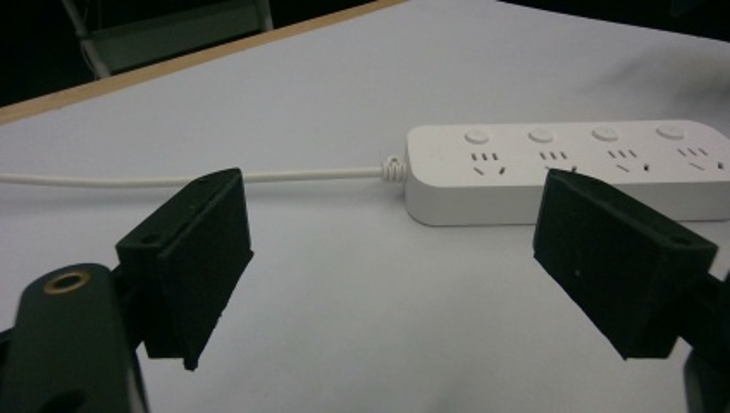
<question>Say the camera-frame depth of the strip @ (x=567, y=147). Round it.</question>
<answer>~9 inches</answer>
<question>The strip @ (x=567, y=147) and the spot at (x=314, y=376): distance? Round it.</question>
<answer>~8 inches</answer>
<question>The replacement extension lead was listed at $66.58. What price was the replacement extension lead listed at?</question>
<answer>It was listed at $66.58.</answer>
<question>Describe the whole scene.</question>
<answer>A white power strip lies on a pale tabletop with its cable running off to the left. Two dark gripper fingers reach in from the lower corners, and the area beyond the table is dark.</answer>
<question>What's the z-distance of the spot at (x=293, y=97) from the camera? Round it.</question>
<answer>~15 inches</answer>
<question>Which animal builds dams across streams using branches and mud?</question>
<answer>The beaver</answer>
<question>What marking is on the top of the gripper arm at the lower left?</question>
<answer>There is a brass-coloured ring on it.</answer>
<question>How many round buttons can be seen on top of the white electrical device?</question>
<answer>Four buttons.</answer>
